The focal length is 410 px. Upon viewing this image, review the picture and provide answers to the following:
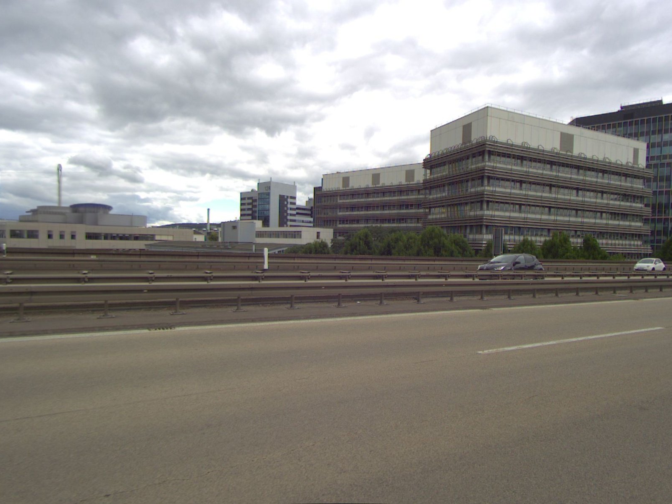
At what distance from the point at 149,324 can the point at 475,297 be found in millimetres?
9273

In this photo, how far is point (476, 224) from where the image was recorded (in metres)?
75.9

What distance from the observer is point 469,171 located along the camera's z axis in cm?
7830

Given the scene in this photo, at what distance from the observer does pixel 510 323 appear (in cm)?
878

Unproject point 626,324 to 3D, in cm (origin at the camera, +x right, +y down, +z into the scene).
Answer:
(641, 154, 898)

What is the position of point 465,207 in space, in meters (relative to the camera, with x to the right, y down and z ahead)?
(24.94, -8.19, 78.84)

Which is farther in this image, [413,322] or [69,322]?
[413,322]

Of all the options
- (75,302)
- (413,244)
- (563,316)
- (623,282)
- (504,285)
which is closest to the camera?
(75,302)

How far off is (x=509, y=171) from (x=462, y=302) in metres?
71.8

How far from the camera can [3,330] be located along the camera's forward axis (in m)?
6.75

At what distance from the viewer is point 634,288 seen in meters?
18.2

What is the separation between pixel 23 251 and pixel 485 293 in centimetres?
1347

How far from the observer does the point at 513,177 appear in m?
78.1

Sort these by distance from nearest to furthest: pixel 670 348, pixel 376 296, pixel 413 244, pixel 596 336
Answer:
pixel 670 348, pixel 596 336, pixel 376 296, pixel 413 244

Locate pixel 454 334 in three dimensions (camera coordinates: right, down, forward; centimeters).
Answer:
(215, 144, 745)

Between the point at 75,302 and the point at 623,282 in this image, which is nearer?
the point at 75,302

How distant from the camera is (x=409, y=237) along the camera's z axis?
48603mm

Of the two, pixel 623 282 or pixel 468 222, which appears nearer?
pixel 623 282

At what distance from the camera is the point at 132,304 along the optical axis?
29.8 ft

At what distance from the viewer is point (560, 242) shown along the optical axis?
181 feet

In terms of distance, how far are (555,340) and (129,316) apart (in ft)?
25.5

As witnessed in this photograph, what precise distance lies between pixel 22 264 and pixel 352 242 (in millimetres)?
49907

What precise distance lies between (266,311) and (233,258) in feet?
50.0
